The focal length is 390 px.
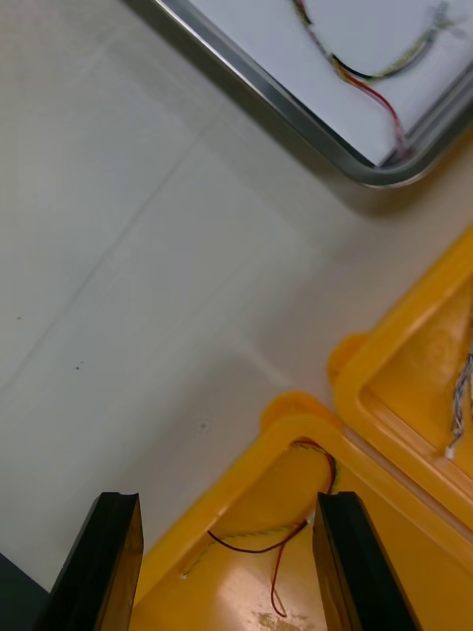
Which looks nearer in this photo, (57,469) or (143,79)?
(143,79)

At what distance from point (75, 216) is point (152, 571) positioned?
0.255 m

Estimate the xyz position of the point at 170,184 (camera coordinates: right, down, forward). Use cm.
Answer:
(-4.2, -9.5, 28.4)

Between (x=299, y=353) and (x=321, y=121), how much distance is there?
6.57 inches

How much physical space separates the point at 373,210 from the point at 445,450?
18.8 centimetres

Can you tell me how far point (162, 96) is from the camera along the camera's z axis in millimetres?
278

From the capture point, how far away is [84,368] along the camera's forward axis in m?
0.308

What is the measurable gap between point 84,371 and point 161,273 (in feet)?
0.328

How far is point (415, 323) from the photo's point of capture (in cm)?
22.3

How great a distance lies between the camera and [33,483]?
33.1 cm

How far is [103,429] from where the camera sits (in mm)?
313

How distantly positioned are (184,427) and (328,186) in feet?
0.697

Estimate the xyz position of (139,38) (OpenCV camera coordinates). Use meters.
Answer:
(-0.063, -0.196, 0.273)

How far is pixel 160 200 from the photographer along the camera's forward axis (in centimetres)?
28.6

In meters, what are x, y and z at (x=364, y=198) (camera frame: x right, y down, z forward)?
(0.097, -0.083, 0.278)

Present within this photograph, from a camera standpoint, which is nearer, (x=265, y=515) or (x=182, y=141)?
(x=182, y=141)

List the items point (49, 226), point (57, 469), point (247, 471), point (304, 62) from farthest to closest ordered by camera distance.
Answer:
point (57, 469) → point (49, 226) → point (304, 62) → point (247, 471)

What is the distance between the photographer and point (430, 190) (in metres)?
0.274

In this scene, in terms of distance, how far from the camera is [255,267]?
0.940ft

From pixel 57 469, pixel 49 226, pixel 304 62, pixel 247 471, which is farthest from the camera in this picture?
pixel 57 469

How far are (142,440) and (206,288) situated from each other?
13.3 centimetres

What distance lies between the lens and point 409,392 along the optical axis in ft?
0.952

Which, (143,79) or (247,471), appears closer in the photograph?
(247,471)
